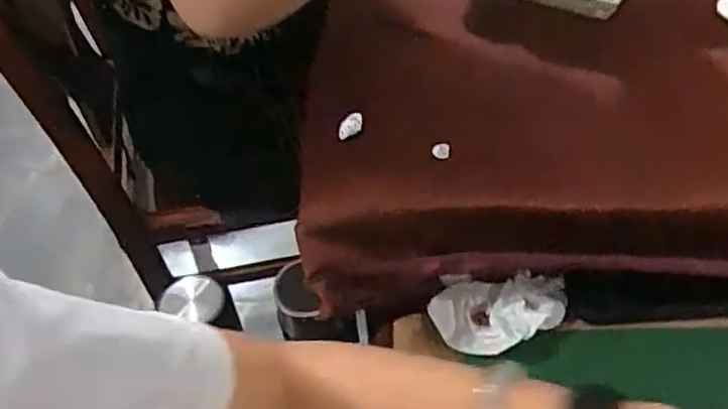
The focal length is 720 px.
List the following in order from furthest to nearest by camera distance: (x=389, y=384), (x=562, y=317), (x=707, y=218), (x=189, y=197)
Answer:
(x=189, y=197) > (x=562, y=317) > (x=707, y=218) > (x=389, y=384)

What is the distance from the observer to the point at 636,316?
0.530 meters

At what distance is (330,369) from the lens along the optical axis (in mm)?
351

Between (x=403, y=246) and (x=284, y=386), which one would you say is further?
(x=403, y=246)

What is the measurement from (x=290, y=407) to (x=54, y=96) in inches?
25.40

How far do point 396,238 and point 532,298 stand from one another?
119mm

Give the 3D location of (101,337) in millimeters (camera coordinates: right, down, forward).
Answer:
(-104, 53, 284)

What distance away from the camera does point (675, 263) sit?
0.467 meters

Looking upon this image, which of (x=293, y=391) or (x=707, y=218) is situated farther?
(x=707, y=218)

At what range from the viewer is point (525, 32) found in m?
0.604

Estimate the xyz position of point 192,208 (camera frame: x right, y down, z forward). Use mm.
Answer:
(-242, 5, 1006)

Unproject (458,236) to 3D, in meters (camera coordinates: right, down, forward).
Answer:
(0.062, 0.021, 0.470)

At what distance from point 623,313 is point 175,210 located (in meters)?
0.664

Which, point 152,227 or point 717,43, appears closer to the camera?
point 717,43

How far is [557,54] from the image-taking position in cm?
59.4

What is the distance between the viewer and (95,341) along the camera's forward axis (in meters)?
0.281

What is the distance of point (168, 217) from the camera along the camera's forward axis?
39.74 inches

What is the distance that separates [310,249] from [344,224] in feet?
0.093

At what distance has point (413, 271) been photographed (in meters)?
0.478

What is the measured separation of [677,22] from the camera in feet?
1.855

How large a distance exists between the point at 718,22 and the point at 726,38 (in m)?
0.014

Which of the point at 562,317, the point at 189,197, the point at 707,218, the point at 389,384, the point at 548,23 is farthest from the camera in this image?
the point at 189,197

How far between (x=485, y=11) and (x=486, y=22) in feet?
0.054
